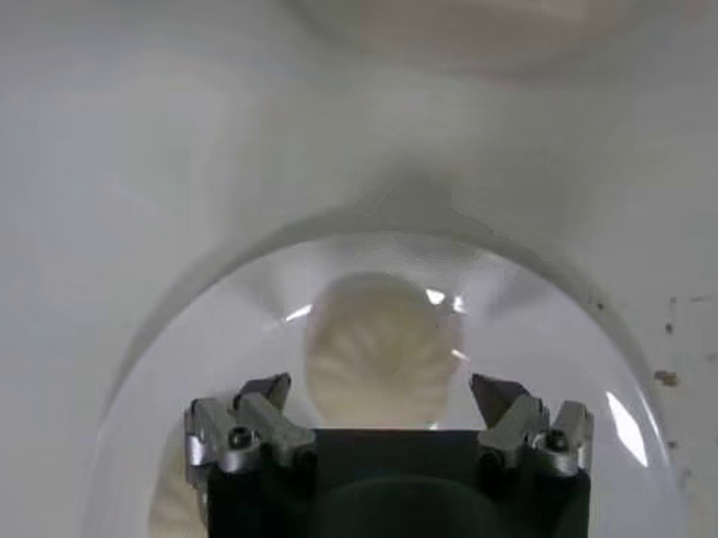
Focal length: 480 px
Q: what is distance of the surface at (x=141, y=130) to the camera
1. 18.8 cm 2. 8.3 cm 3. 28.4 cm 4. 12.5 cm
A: 3
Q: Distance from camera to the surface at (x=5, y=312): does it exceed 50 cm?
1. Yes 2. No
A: 2
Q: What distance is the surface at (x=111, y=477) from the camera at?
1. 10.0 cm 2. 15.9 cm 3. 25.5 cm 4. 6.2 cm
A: 3
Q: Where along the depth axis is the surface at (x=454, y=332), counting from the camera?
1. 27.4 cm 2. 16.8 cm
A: 1
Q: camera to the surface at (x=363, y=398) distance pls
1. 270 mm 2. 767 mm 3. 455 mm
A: 1
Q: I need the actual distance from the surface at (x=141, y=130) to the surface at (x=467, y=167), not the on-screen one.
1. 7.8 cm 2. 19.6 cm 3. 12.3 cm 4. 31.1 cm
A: 2
